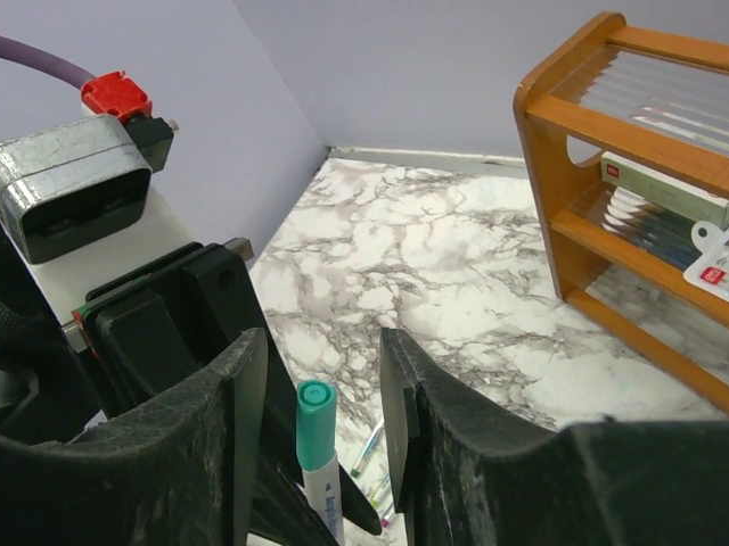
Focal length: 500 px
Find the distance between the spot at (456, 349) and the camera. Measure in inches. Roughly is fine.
24 inches
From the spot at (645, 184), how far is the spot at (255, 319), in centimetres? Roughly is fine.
38 centimetres
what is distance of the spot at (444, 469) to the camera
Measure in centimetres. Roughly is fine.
6 centimetres
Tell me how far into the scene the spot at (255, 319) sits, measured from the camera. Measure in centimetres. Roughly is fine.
20 centimetres
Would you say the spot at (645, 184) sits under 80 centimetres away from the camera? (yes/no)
Yes
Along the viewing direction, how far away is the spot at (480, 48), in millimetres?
621 millimetres
